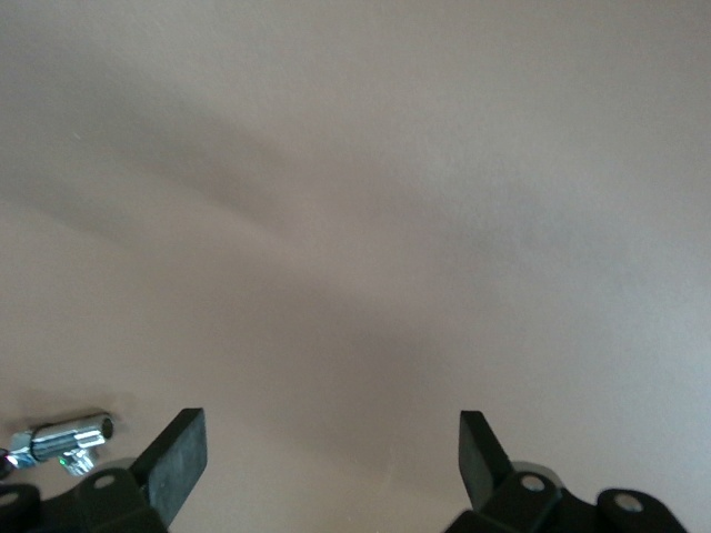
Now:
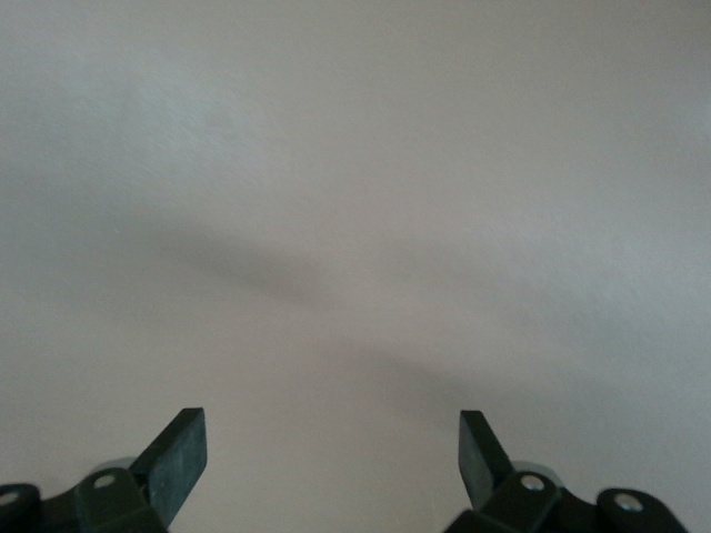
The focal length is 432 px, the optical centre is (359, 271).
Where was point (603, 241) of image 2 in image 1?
[611, 241]
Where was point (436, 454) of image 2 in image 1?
[405, 410]
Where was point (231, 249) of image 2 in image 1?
[229, 186]
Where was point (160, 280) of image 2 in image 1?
[135, 208]
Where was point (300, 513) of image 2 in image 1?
[264, 451]
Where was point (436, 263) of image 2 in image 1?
[452, 237]
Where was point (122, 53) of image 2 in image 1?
out of view
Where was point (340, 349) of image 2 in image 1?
[334, 308]
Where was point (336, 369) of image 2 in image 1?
[326, 327]
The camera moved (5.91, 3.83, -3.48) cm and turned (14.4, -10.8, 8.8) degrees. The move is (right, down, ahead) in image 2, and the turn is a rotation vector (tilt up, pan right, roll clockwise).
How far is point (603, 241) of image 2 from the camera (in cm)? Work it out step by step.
In image 1: (611, 241)
Lens distortion: small
Without the rotation = (611, 241) rotated by (-14.4, 10.8, -8.8) degrees = (736, 303)
Disparity in x = 736 - 603 = 133 px
Pixels from centre = 736 - 359 = 377 px
Depth = (focal length × move right - pixels from centre × move ahead) / disparity = (432 × 5.91 - 377 × (-3.48)) / 133 = (2553.12 - (-1311.96)) / 133 = 3865.08 / 133 = 29.1 cm
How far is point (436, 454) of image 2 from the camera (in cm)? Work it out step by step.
In image 1: (405, 410)
Lens distortion: small
Without the rotation = (405, 410) rotated by (-14.4, 10.8, -8.8) degrees = (536, 536)
Disparity in x = 536 - 436 = 100 px
Pixels from centre = 536 - 359 = 177 px
Depth = (focal length × move right - pixels from centre × move ahead) / disparity = (432 × 5.91 - 177 × (-3.48)) / 100 = (2553.12 - (-615.96)) / 100 = 3169.08 / 100 = 31.7 cm
